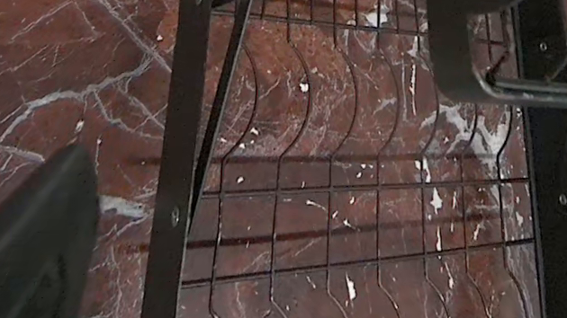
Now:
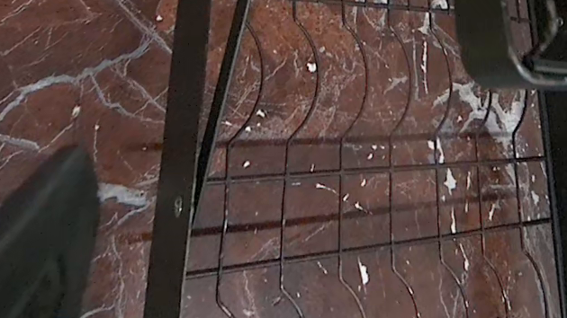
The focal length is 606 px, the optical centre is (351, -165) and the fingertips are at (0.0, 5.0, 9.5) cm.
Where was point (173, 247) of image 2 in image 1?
[169, 258]
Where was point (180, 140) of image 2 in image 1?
[177, 155]
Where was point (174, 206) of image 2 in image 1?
[171, 217]
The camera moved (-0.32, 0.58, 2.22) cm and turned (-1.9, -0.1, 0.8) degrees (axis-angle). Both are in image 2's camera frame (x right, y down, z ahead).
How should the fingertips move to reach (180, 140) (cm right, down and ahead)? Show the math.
Same point in image 1: (177, 155)
Lens distortion: small
Without the rotation = (177, 155) rotated by (1.9, 0.1, -0.8) degrees = (185, 132)
Disparity in y = 132 - 140 = -8 px, too small to triangulate
Depth ≈ 27.4 cm
Right of the camera ≈ -7.7 cm
Down from the camera ≈ 13.0 cm
From the fingertips = (right, down, depth) - fingertips = (-7.7, 13.0, 27.4) - (0.0, 5.0, 9.5) = (-7.7, 8.0, 17.9) cm
Between the fingers? no
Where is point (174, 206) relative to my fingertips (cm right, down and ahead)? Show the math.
Same point in image 1: (171, 217)
Lens distortion: small, but non-square pixels can throw off triangulation
Depth ≈ 26.4 cm
Right of the camera ≈ -7.7 cm
Down from the camera ≈ 15.2 cm
From the fingertips = (right, down, depth) - fingertips = (-7.7, 15.2, 26.4) - (0.0, 5.0, 9.5) = (-7.7, 10.2, 16.9) cm
Between the fingers? no
